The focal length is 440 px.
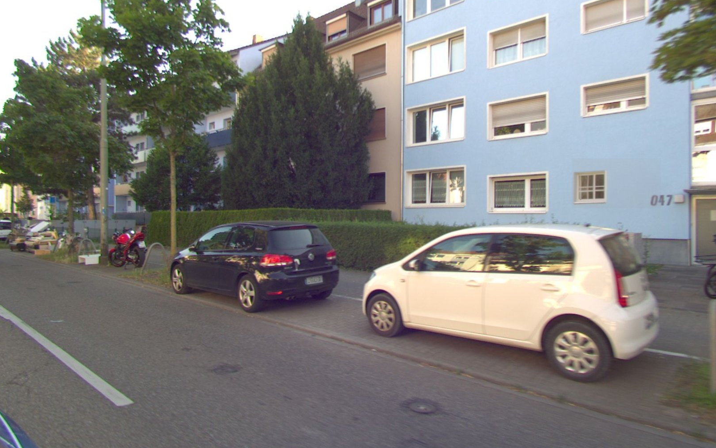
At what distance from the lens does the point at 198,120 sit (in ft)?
36.5

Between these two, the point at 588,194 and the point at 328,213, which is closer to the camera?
the point at 588,194

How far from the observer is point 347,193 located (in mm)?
19272

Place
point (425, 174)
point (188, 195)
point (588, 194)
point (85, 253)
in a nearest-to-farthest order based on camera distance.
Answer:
point (588, 194)
point (85, 253)
point (425, 174)
point (188, 195)

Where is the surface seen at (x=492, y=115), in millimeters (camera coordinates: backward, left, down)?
(-17306, -5310, -4164)

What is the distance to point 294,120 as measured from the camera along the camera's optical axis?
57.5 ft

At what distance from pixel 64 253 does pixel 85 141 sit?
14.4 ft

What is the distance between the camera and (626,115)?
13.9 m

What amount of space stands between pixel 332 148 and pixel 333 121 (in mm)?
1284

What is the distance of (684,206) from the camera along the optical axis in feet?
42.5

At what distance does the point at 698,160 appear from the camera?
1302 centimetres

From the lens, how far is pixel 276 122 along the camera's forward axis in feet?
57.9

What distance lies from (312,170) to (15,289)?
10.9 metres

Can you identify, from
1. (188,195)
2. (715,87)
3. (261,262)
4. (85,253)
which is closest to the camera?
(261,262)

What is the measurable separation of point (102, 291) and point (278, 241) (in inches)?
184

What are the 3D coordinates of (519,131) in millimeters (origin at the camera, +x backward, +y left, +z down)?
(-16726, -6139, -3409)

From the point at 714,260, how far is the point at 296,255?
758cm

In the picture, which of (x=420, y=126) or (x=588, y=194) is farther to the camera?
(x=420, y=126)

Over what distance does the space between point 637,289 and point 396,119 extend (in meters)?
17.1

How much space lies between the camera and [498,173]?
55.4 feet

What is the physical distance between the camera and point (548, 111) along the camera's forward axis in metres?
15.6

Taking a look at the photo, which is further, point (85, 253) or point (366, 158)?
point (366, 158)

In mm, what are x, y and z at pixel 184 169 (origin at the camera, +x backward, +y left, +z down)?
(-26334, 10300, -3171)
